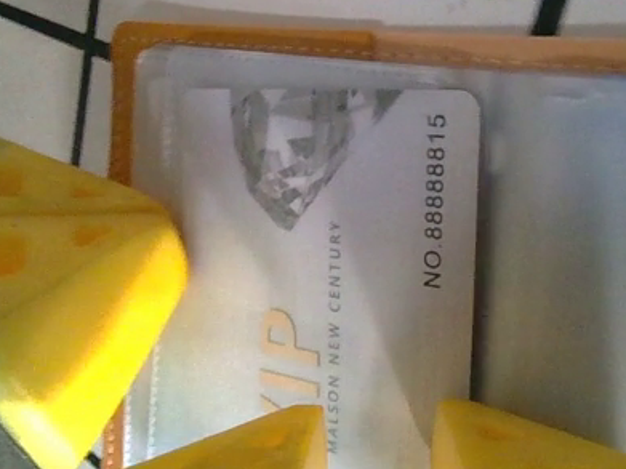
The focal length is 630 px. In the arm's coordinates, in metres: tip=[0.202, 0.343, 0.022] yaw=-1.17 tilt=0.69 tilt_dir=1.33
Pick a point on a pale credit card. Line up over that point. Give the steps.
Pale credit card: pixel (335, 277)
Where the gripper would land: (397, 425)
Offset right in the picture: about -0.010 m
Offset up in the picture: about 0.023 m
Picture right, in the arm's axes = (cos(yaw), sin(yaw)) = (cos(-1.17), sin(-1.17)) = (0.390, -0.921)
Picture up, in the arm's axes = (-sin(yaw), cos(yaw)) = (0.921, 0.390)
Move = offset right * picture right + offset up * picture up = -0.010 * (0.390, -0.921) + 0.023 * (0.921, 0.390) = (0.017, 0.018) m
Goal = tip + move = (0.202, 0.343) + (0.017, 0.018) = (0.219, 0.361) m
Length of the move = sqrt(0.017^2 + 0.018^2) = 0.025 m
Already lined up (within 0.02 m)? 0.025 >= 0.02, so no
